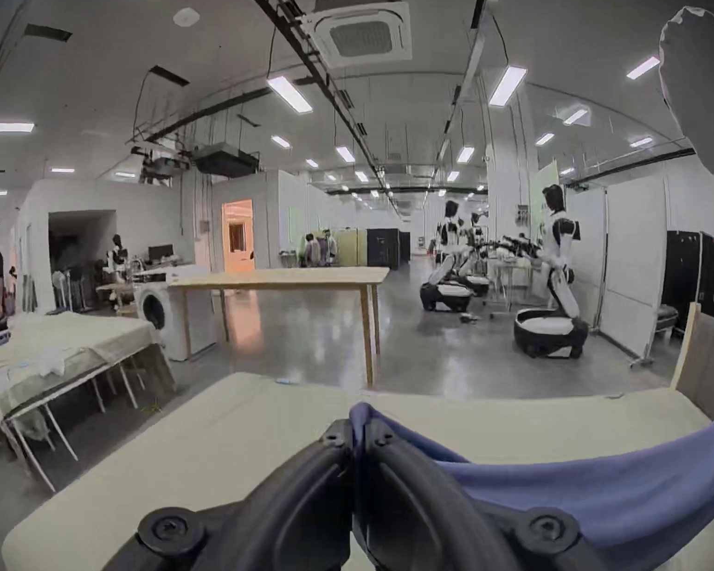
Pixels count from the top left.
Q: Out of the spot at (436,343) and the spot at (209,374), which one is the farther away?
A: The spot at (436,343) is further away.
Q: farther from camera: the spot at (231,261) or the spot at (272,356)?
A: Looks like the spot at (231,261).
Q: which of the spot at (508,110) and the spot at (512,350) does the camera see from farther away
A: The spot at (508,110), it's more distant.
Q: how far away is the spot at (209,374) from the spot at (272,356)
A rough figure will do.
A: Just about 0.6 m.
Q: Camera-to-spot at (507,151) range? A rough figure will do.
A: It's about 4.7 m away.
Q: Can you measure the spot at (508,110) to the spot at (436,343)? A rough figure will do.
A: It's about 5.6 m.
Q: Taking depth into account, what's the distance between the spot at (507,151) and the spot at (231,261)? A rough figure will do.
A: Around 7.9 m, point to point.
